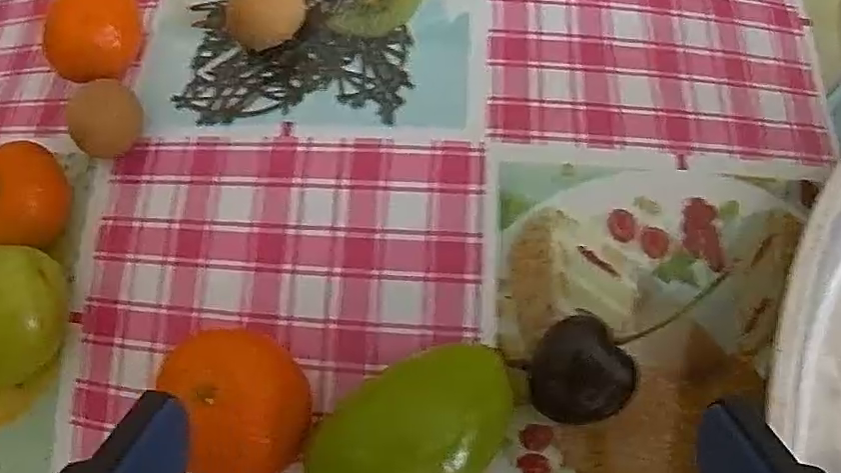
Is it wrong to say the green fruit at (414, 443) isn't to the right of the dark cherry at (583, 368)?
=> No.
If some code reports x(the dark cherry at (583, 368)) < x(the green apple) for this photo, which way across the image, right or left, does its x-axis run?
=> Left.
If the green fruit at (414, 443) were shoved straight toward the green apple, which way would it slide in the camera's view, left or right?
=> Left.
